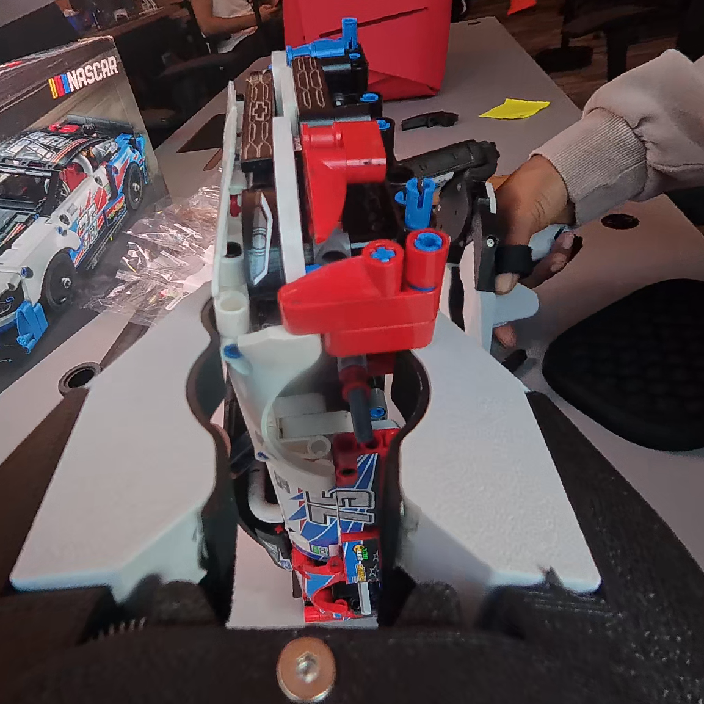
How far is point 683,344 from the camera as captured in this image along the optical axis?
39.1cm

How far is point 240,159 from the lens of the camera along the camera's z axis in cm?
13.4

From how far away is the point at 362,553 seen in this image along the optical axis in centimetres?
17.6

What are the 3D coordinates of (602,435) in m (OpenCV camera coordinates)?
(0.170, 0.056, 0.365)

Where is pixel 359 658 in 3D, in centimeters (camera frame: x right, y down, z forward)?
(0.0, 3.2, 5.3)

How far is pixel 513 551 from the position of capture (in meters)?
0.069

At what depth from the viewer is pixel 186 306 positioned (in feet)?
0.376

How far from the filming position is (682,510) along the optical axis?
1.044 ft

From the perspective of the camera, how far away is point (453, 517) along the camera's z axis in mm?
73

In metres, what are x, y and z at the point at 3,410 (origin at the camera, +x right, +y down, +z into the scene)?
(-0.348, 0.057, 0.457)

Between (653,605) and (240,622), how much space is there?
0.279 m

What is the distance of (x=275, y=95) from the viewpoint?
0.464 feet

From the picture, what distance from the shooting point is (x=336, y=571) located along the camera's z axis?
0.605ft
